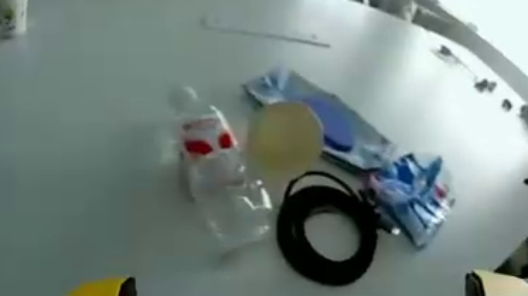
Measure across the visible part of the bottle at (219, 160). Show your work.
Real size ≈ 5.4 cm
Edges: (185, 180), (240, 150)
Size in pixels = √((240 - 185)² + (180 - 150)²) = 63 px
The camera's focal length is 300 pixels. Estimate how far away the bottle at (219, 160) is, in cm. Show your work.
Distance = focal length × real size / size in pixels = 300 × 5.4 / 63 = 25.7 cm
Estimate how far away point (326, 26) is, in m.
0.788
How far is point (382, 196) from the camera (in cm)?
32.8
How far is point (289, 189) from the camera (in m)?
0.308
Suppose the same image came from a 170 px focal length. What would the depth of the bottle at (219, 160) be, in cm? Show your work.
Distance = focal length × real size / size in pixels = 170 × 5.4 / 63 = 14.6 cm
